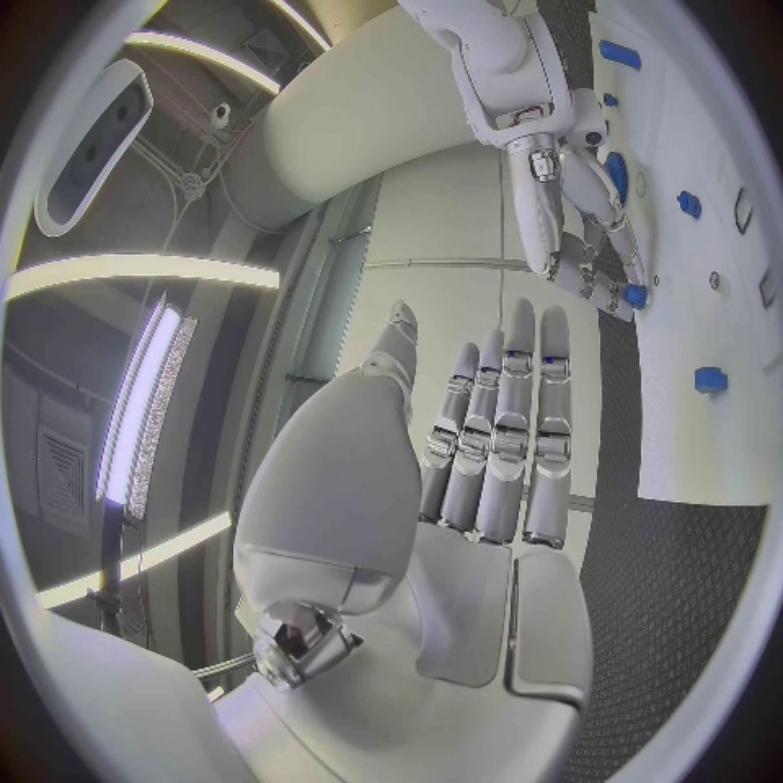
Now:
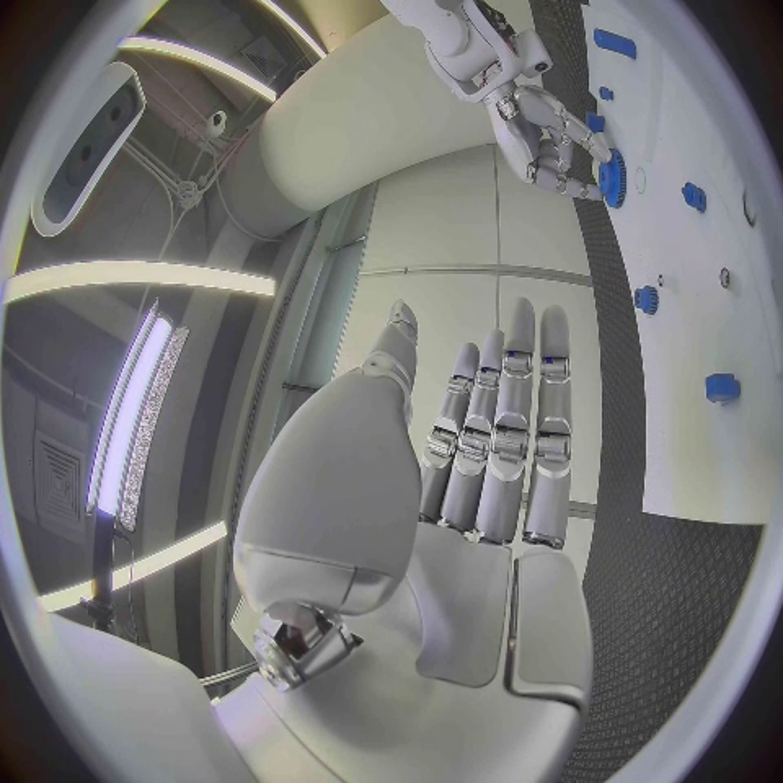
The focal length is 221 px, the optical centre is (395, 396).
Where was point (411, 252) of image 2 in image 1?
[415, 245]
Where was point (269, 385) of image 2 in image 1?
[273, 377]
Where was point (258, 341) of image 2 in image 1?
[261, 333]
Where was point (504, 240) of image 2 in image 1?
[508, 235]
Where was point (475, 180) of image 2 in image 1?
[479, 174]
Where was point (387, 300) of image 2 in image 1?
[389, 296]
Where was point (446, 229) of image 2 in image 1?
[449, 223]
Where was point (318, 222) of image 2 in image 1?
[322, 214]
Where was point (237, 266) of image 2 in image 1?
[240, 258]
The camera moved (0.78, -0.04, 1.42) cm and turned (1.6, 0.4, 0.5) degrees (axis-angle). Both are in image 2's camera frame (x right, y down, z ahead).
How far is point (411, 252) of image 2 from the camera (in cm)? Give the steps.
Same point in image 1: (415, 245)
Lens distortion: too large to triangulate
Depth by eye ≈ 124.5 cm
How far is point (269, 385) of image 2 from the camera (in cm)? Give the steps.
Same point in image 1: (273, 377)
Lens distortion: too large to triangulate
Depth by eye ≈ 180.6 cm
